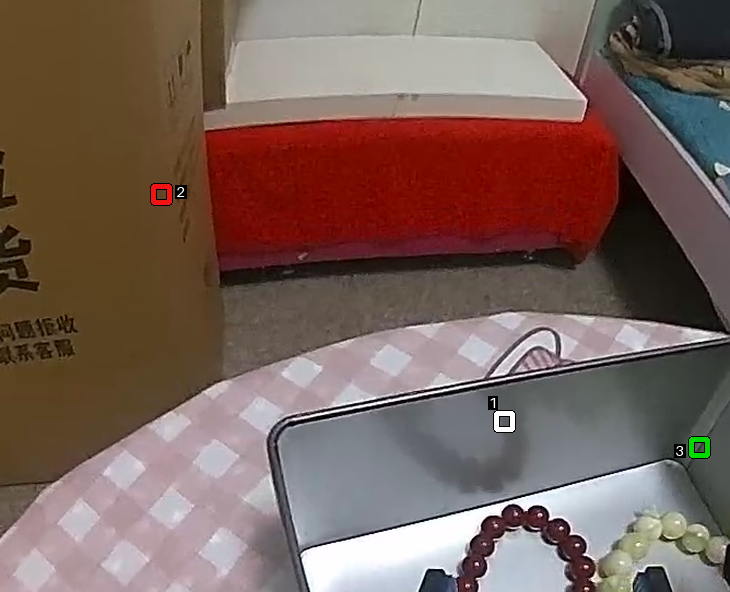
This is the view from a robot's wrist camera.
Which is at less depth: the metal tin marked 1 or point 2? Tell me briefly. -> Closer: the metal tin marked 1
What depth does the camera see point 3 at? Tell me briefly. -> Depth: 20.9 cm.
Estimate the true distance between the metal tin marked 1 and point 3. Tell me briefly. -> Estimated: 8.6 cm.
